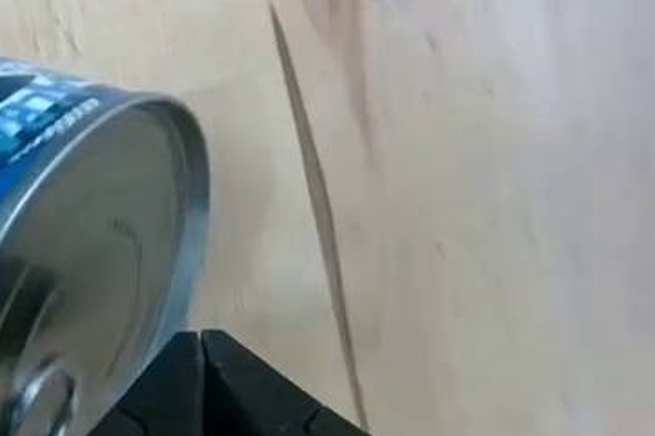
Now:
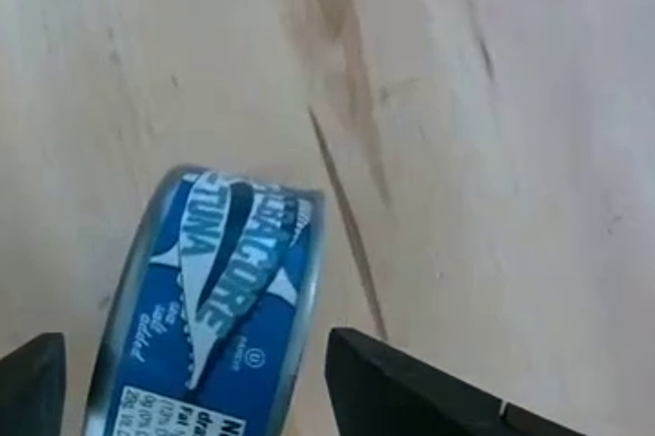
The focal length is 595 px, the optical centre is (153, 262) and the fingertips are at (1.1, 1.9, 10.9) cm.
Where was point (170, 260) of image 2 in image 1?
out of view
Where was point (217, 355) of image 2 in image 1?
out of view
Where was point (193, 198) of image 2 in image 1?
out of view
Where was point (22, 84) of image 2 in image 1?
out of view
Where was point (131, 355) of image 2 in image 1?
out of view
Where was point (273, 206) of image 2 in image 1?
[33, 105]
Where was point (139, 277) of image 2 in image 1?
out of view
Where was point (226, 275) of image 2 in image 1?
out of view
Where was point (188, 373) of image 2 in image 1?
out of view
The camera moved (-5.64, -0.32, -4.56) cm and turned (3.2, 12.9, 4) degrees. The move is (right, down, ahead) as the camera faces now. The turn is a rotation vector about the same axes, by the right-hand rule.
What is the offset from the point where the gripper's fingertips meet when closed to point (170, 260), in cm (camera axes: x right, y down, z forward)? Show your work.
Match in image 1: out of view, so can't triangulate
Depth ~ 10.5 cm
Right of the camera = (x - centre x) * depth / focal length = (170 - 153) * 10.5 / 595 = 0.3 cm
Down from the camera = (y - centre y) * depth / focal length = (260 - 262) * 10.5 / 595 = 0.0 cm
From the fingertips = (right, down, depth) - fingertips = (0.3, 0.0, 10.5) - (1.1, 1.9, 10.9) = (-0.8, -1.9, -0.4) cm
Between the fingers? no
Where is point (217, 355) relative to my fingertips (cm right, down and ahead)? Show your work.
Match in image 1: out of view, so can't triangulate
Depth ~ 10.0 cm
Right of the camera = (x - centre x) * depth / focal length = (217 - 153) * 10.0 / 595 = 1.1 cm
Down from the camera = (y - centre y) * depth / focal length = (355 - 262) * 10.0 / 595 = 1.6 cm
From the fingertips = (right, down, depth) - fingertips = (1.1, 1.6, 10.0) - (1.1, 1.9, 10.9) = (0.0, -0.3, -0.9) cm
Between the fingers? yes
